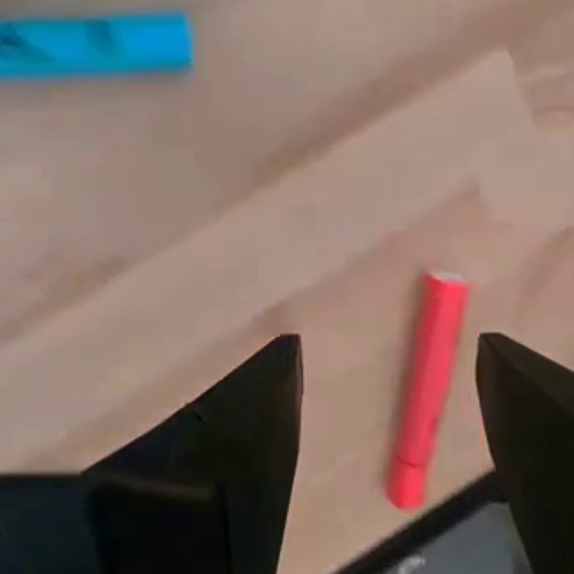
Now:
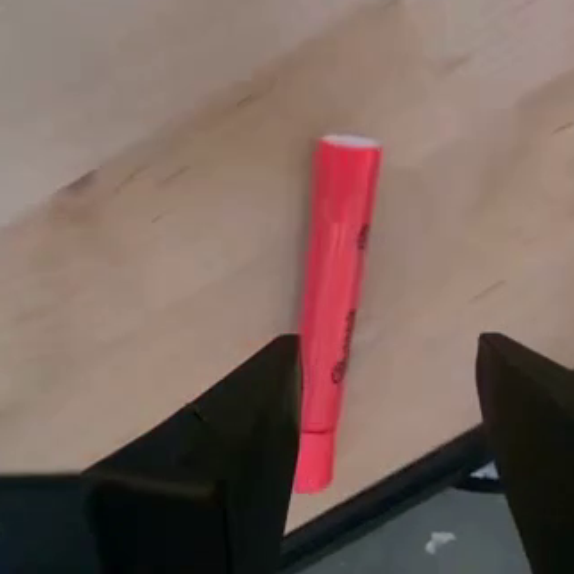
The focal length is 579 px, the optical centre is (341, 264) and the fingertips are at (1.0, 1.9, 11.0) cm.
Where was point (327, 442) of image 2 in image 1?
[421, 473]
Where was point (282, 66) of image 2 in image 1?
[406, 231]
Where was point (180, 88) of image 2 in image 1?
[345, 247]
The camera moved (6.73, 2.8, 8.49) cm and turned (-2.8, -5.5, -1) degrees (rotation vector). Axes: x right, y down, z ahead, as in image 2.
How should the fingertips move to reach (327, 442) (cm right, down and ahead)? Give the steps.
In image 1: (421, 473)
Lens distortion: small
Corrected for the turn = (421, 473) rotated by (2.8, 5.5, 1) degrees = (473, 447)
Parallax in x = 473 − 327 = 146 px
Pixels from centre = 473 − 341 = 132 px
Depth = (focal length × move right − pixels from centre × move ahead) ÷ parallax = (579 × 6.73 − 132 × 8.49) ÷ 146 = (3896.67 − 1120.68) ÷ 146 = 2775.99 ÷ 146 = 19.0 cm
Right of the camera = (x − centre x) × depth ÷ focal length = (327 − 341) × 19.0 ÷ 579 = -0.5 cm
Down from the camera = (y − centre y) × depth ÷ focal length = (442 − 264) × 19.0 ÷ 579 = 5.8 cm
Offset = (right, down, depth) − fingertips = (-0.5, 5.8, 19.0) − (1.0, 1.9, 11.0) = (-1.5, 3.9, 8.0) cm
Would the fingertips close on that exact spot? no
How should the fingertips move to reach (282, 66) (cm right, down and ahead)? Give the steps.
In image 1: (406, 231)
Lens distortion: small
Corrected for the turn = (406, 231) rotated by (2.8, 5.5, 1) degrees = (464, 203)
Parallax in x = 464 − 282 = 182 px
Pixels from centre = 464 − 341 = 123 px
Depth = (focal length × move right − pixels from centre × move ahead) ÷ parallax = (579 × 6.73 − 123 × 8.49) ÷ 182 = (3896.67 − 1044.27) ÷ 182 = 2852.4 ÷ 182 = 15.7 cm
Right of the camera = (x − centre x) × depth ÷ focal length = (282 − 341) × 15.7 ÷ 579 = -1.6 cm
Down from the camera = (y − centre y) × depth ÷ focal length = (66 − 264) × 15.7 ÷ 579 = -5.4 cm
Offset = (right, down, depth) − fingertips = (-1.6, -5.4, 15.7) − (1.0, 1.9, 11.0) = (-2.6, -7.3, 4.7) cm
Would the fingertips close on that exact spot? no
